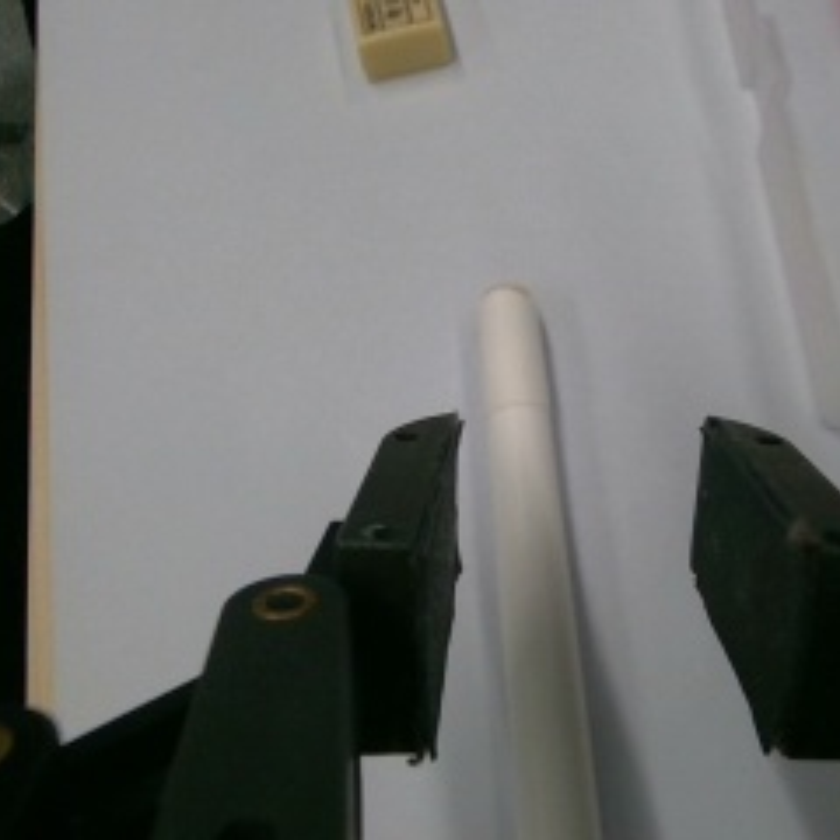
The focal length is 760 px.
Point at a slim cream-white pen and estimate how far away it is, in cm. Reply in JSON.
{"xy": [551, 768], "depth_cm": 12.2}
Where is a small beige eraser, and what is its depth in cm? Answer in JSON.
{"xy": [404, 40], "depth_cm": 19.2}
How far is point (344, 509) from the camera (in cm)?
15.2
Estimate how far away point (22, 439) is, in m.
0.287
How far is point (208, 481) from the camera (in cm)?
15.7
